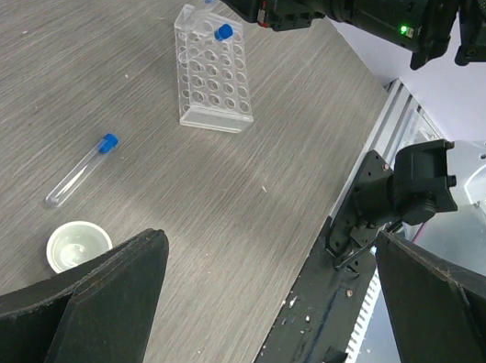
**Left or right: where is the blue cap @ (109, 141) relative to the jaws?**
left

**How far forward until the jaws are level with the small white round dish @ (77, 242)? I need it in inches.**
about 2.9in

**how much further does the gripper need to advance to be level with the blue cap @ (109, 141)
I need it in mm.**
about 171mm

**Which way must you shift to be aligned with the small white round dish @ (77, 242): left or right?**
left

